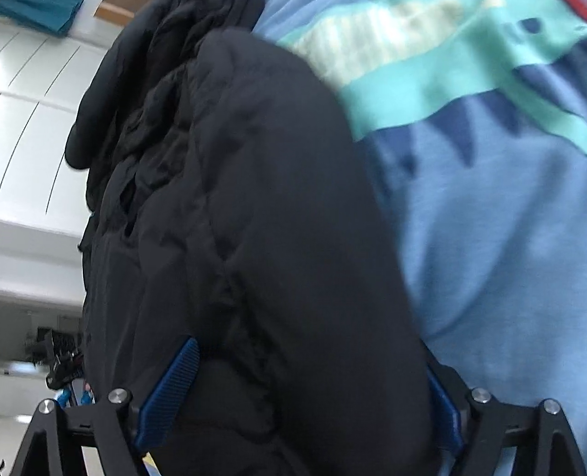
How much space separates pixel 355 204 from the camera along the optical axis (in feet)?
0.270

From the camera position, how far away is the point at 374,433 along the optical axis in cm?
6.1

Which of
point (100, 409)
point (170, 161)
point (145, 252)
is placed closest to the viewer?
point (100, 409)

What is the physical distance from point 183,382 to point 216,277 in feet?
0.137

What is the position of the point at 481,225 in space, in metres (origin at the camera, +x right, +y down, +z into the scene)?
(0.066, -0.006, 0.083)

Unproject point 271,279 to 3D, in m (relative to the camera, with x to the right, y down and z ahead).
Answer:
(-0.006, 0.012, 0.082)

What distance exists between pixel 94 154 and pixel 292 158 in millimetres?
343

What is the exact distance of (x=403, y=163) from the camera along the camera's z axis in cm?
10.5

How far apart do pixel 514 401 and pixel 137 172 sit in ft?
0.882

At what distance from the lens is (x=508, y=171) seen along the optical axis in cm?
7.8

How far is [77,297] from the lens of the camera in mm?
1238

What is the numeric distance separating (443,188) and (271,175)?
0.207 feet

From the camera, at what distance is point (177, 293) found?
117 millimetres

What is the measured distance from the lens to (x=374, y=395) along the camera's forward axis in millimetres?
65

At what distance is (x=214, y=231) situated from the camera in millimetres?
99

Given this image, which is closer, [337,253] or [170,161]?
[337,253]

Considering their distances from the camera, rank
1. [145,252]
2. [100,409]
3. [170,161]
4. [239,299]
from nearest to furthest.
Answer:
1. [100,409]
2. [239,299]
3. [145,252]
4. [170,161]

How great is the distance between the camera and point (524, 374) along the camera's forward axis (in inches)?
2.44

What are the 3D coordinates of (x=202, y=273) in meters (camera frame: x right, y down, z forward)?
(-0.034, 0.013, 0.101)

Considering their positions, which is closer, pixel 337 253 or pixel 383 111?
pixel 337 253

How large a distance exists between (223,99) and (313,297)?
8.7 cm

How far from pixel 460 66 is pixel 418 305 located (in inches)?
4.09
